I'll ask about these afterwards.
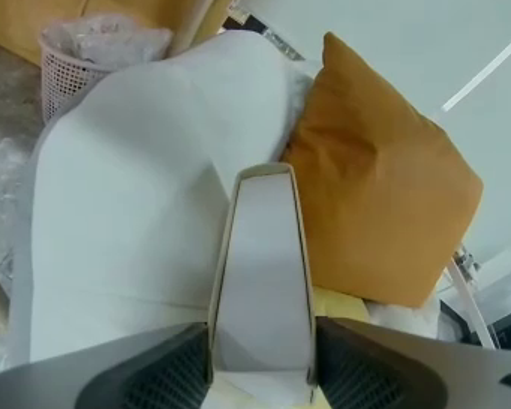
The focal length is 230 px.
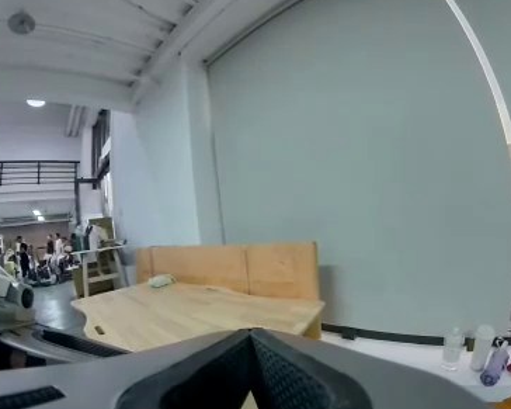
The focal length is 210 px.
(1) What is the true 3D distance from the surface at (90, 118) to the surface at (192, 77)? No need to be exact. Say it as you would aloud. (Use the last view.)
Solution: Six hundred thirty-four centimetres.
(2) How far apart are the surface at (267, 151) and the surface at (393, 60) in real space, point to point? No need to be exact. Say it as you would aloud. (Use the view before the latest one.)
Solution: Eighty-five centimetres.
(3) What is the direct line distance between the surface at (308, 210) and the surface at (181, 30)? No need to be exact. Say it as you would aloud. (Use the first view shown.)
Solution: Fifty-six centimetres.
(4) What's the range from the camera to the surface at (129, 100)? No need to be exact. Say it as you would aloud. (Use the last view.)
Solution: Two hundred thirty centimetres.
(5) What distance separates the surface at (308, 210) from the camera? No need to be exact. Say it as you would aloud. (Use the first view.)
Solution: Thirty centimetres.
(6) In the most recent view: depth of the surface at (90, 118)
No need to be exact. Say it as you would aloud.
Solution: Five hundred fifty-six centimetres.
